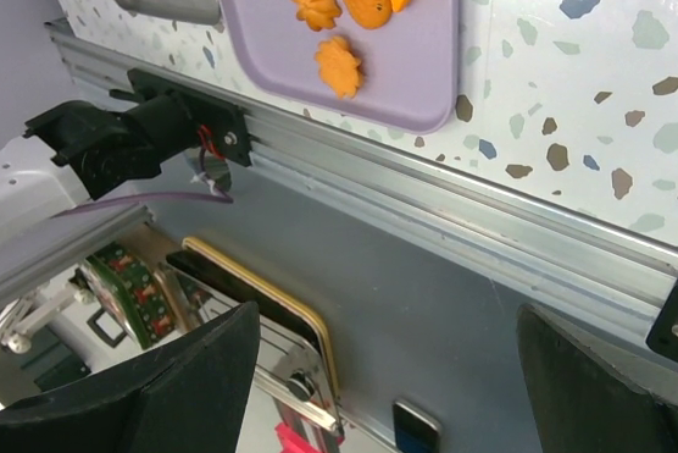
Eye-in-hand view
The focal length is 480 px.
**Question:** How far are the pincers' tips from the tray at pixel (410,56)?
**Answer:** 229 millimeters

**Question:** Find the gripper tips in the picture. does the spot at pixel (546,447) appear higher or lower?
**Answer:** lower

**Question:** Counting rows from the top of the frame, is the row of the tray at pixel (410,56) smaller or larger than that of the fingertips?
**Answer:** smaller

